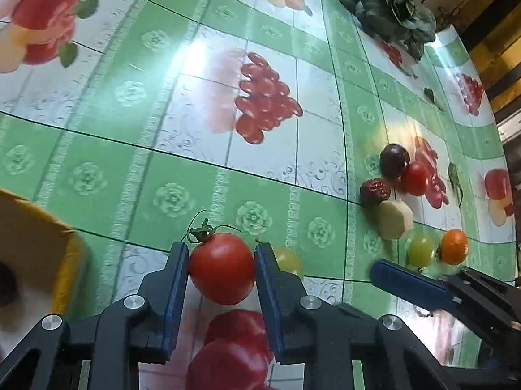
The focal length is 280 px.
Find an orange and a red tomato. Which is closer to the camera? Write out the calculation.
Orange: at (453, 244), depth: about 18.5 cm
Red tomato: at (222, 264), depth: about 11.5 cm
Depths: 11.5 < 18.5
Closer: red tomato
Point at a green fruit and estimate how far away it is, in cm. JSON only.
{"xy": [421, 250], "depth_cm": 17.6}
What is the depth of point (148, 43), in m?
0.19
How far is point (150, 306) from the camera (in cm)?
7.8
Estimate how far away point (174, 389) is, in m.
0.12
